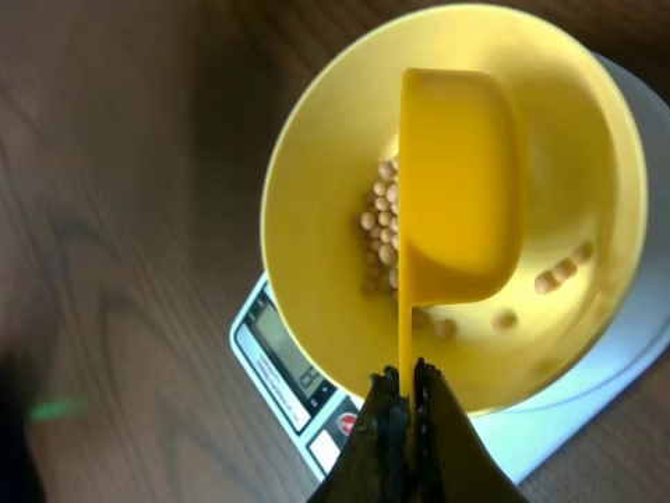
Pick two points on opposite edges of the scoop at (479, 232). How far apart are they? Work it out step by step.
True size ≈ 2.9 cm
Endpoints: (399, 232), (524, 232)
Apparent size = 524 - 399 = 125 px
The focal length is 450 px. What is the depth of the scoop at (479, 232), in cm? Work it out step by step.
Distance = focal length · true size / apparent size = 450 · 2.9 / 125 = 10.4 cm
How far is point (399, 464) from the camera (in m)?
0.06
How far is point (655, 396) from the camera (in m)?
0.17
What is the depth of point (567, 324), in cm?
13.6
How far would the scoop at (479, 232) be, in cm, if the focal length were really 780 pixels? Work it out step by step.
Distance = focal length · true size / apparent size = 780 · 2.9 / 125 = 18.1 cm
